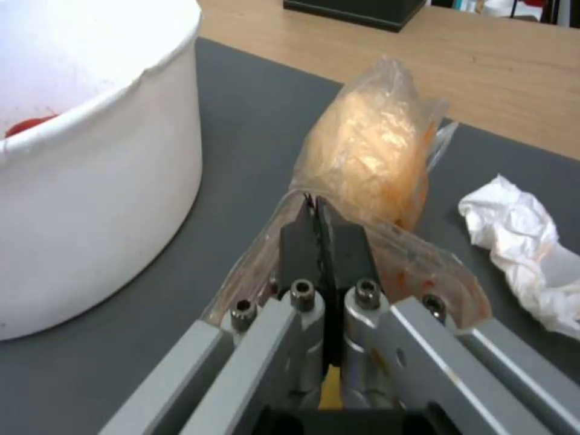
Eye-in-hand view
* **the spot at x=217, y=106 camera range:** 30 cm
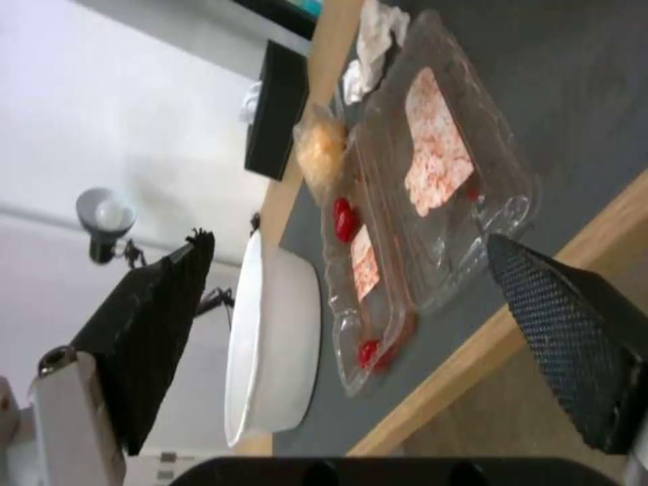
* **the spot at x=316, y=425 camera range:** 43 cm
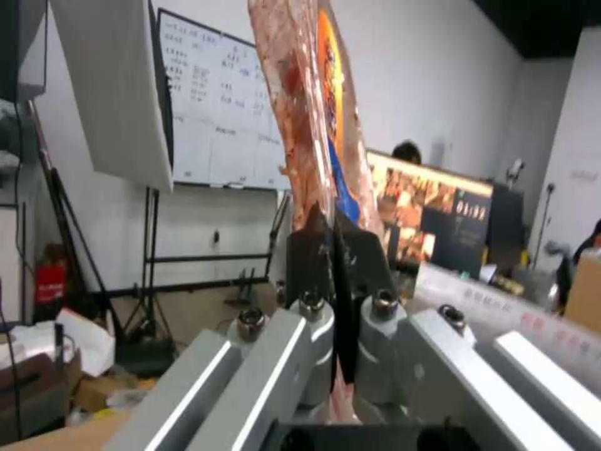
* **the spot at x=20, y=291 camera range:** 148 cm
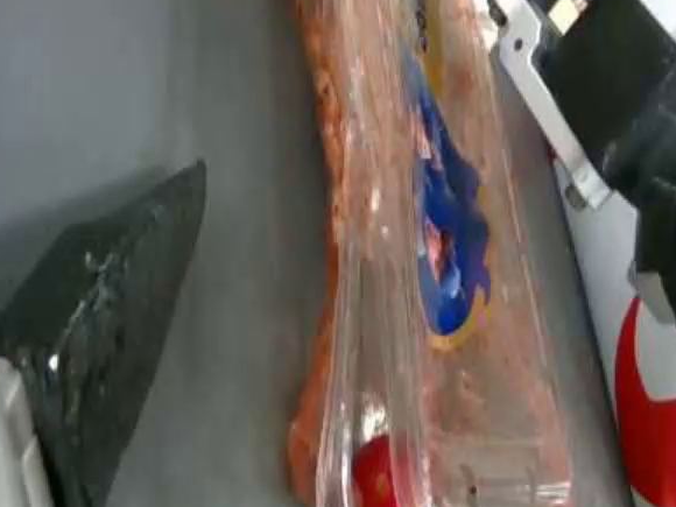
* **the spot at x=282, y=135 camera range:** 16 cm
